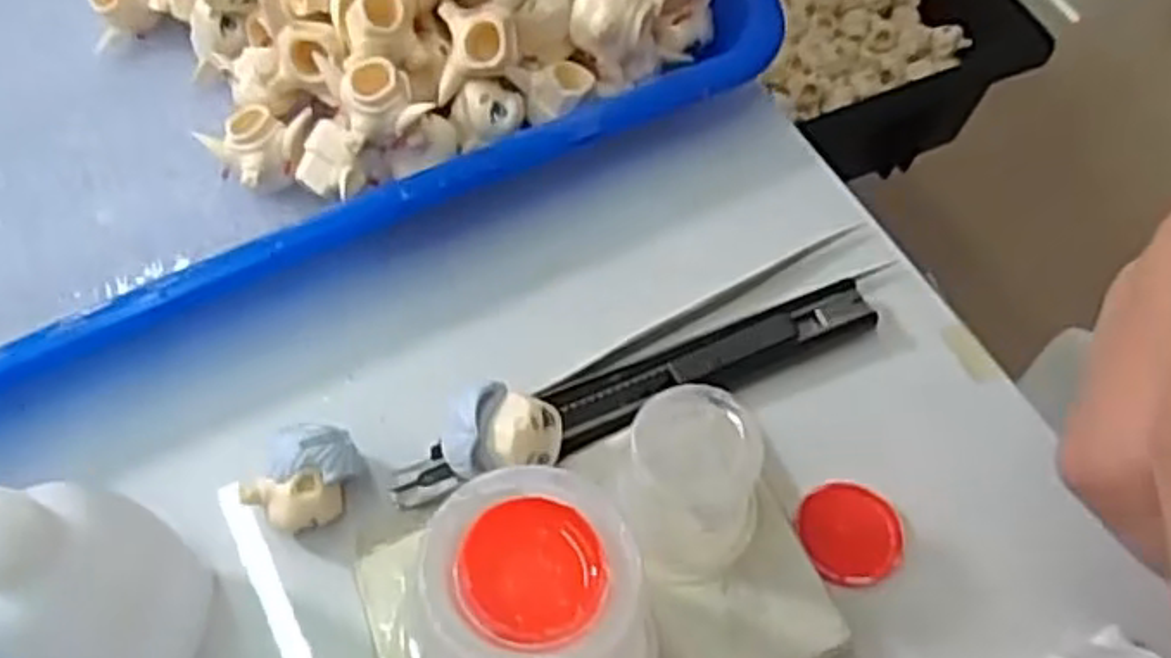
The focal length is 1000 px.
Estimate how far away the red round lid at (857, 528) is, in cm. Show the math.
Edge pixels: (796, 532), (905, 532)
Real size parallel to the image plane ≈ 2.7 cm
Size in the image = 905 - 796 = 109 px
Distance = focal length · real size / size in the image = 1000 · 2.7 / 109 = 24.8 cm
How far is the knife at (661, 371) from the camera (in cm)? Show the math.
Edge pixels: (393, 482), (875, 307)
Real size parallel to the image plane ≈ 13.4 cm
Size in the image = √((875 - 393)² + (482 - 307)²) = 513 px
Distance = focal length · real size / size in the image = 1000 · 13.4 / 513 = 26.1 cm
